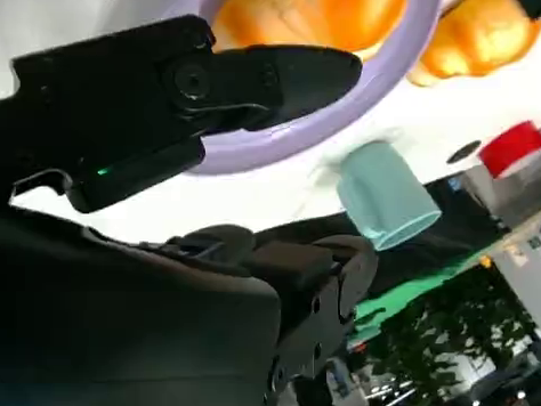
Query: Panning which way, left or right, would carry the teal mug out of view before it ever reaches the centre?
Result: left
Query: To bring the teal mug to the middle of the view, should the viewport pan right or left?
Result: right
